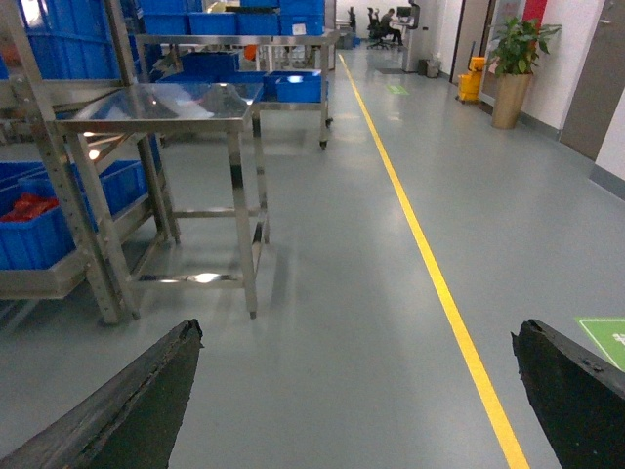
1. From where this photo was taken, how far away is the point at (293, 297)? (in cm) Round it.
Around 169 centimetres.
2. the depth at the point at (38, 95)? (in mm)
That's 1072 millimetres.
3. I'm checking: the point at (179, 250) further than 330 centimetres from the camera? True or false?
false
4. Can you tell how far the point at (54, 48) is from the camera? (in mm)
Close to 1321 millimetres.
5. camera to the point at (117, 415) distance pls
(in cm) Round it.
Somewhere near 7 centimetres.
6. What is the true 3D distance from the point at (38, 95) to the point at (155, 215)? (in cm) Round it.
Best guess: 94 centimetres.
